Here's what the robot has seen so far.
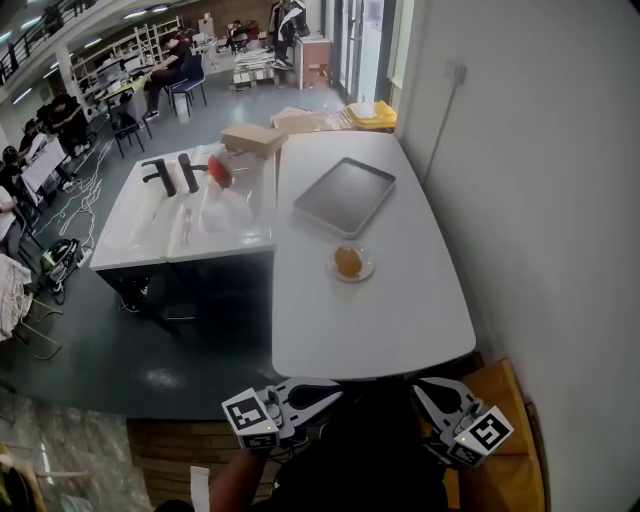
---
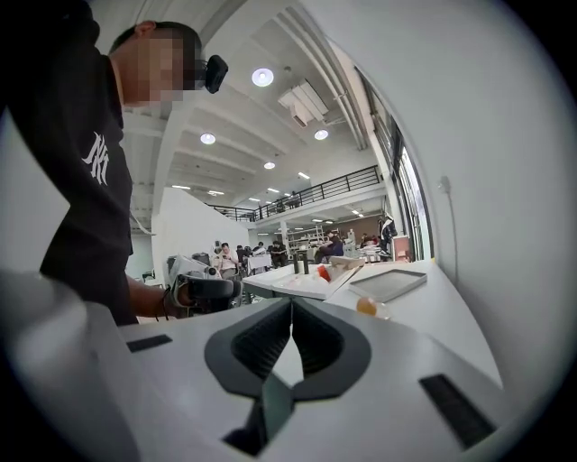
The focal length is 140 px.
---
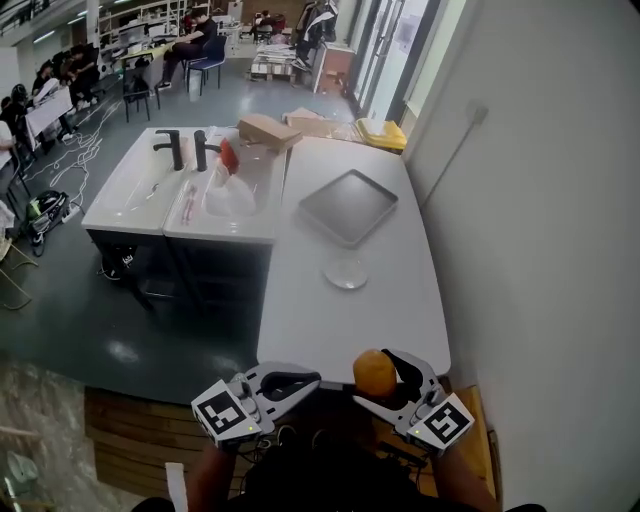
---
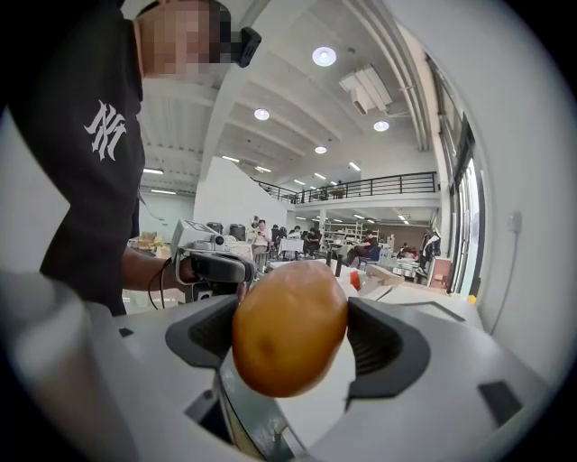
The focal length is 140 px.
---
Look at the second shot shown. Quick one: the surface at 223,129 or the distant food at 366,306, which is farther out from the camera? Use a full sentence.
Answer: Measured from the camera, the farther of the distant food at 366,306 and the surface at 223,129 is the surface at 223,129.
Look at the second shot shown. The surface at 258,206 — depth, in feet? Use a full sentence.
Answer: The range from the camera to the surface at 258,206 is 25.9 feet.
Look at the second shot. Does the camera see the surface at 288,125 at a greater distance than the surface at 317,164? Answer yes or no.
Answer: No.
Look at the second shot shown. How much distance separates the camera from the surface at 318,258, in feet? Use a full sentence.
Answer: Looking through the camera, the surface at 318,258 is about 13.7 feet away.
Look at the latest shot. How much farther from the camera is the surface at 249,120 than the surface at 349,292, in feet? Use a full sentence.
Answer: The distance from the camera to the surface at 249,120 exceeds that to the surface at 349,292 by 12.2 feet.
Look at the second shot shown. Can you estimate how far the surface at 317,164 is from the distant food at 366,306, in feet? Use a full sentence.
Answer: The estimated distance from the surface at 317,164 to the distant food at 366,306 is 22.2 feet.
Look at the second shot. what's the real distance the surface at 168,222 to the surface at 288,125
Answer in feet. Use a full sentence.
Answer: Measured point to point, the surface at 168,222 and the surface at 288,125 are 18.4 feet apart.
